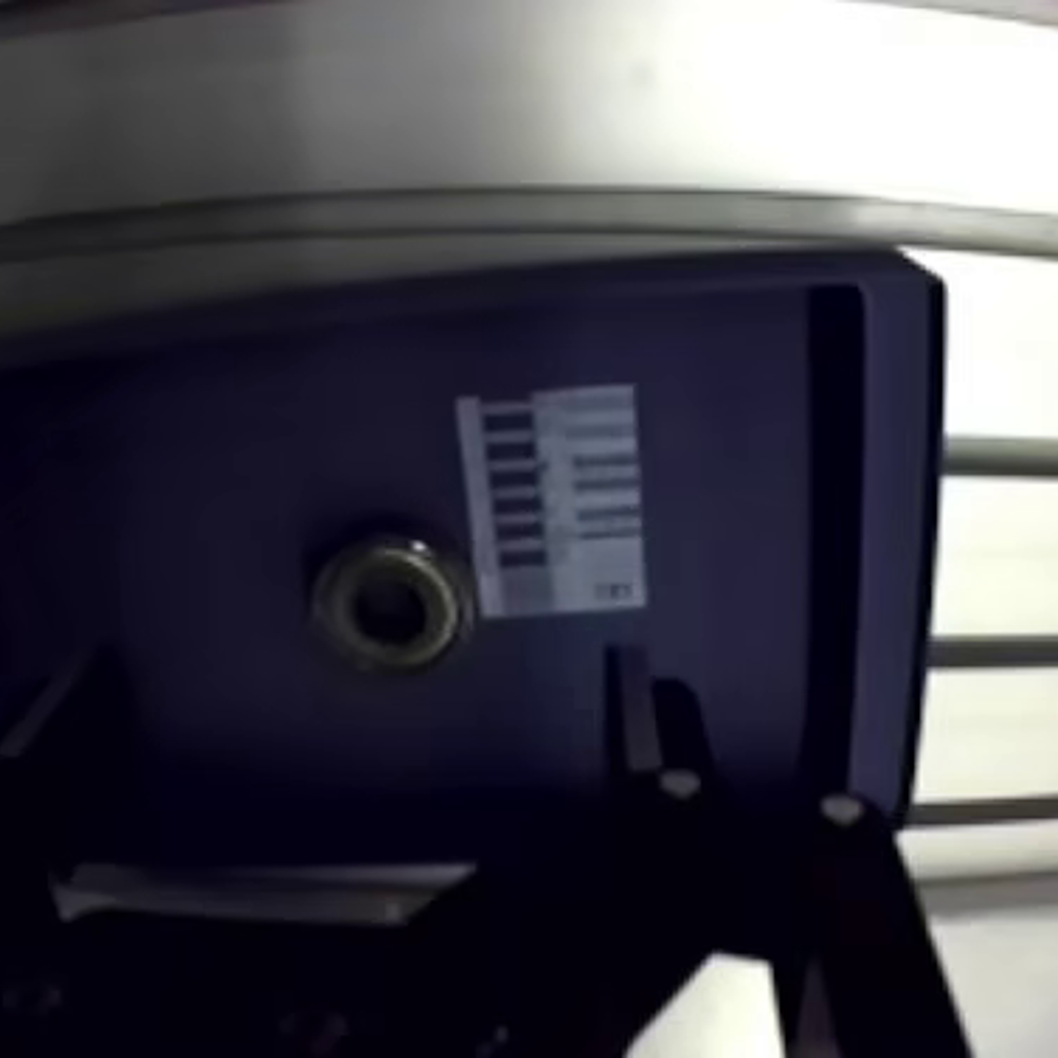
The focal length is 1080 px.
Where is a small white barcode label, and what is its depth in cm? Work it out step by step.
Pixel: (550, 443)
Edge pixels: (469, 508), (640, 495)
Size in the image = √((640 − 469)² + (508 − 495)²) = 171 px
True size ≈ 3.6 cm
Depth = focal length × true size ÷ size in the image = 1080 × 3.6 ÷ 171 = 22.7 cm
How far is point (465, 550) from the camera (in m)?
0.229
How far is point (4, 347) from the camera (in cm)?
20.6
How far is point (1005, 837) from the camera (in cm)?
27.2
